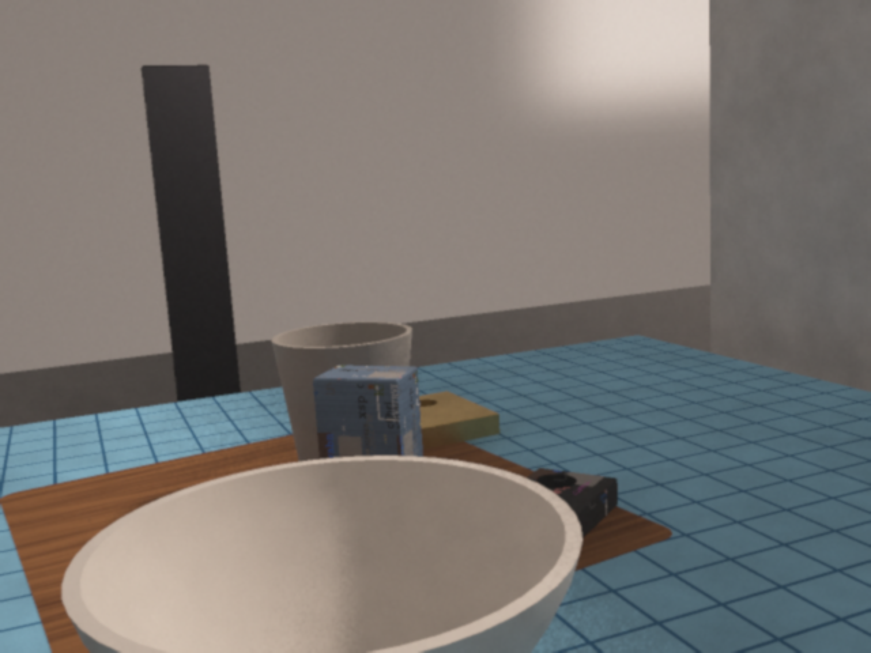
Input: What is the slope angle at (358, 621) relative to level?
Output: 49°.
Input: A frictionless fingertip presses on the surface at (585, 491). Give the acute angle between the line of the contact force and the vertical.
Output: 0°.
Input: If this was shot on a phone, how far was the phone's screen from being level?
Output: 80°.
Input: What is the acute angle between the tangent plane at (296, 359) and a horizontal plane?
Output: 82°.
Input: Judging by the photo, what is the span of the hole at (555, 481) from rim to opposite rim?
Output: 2.2 cm.
